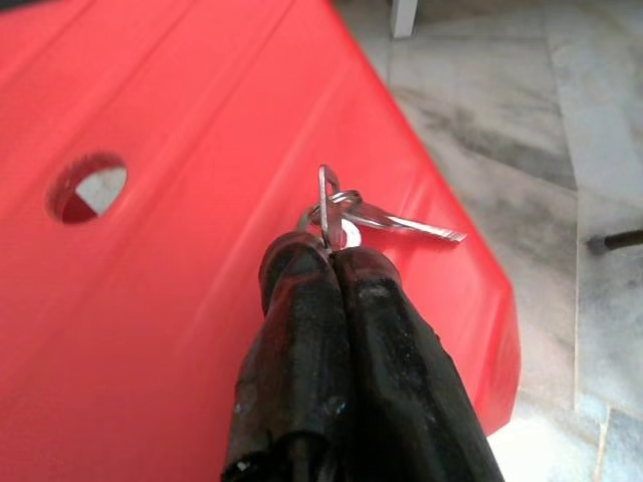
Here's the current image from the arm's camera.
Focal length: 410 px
the depth at pixel <454, 224>?
Answer: 13.3 centimeters
Is pixel <455, 76> located more distant from the camera compared to pixel <101, 365>?
Answer: Yes
For pixel <133, 15> and pixel <591, 63>, whose distance to the camera is larger?
Answer: Pixel <591, 63>
What depth would a depth sensor at the camera report for pixel <549, 383>?
Answer: 53.5 centimeters
Let me know the depth of pixel <505, 44>.
Answer: 84.9 centimeters
Pixel <549, 383> from pixel <505, 44>, distance?
Answer: 67.7 centimeters
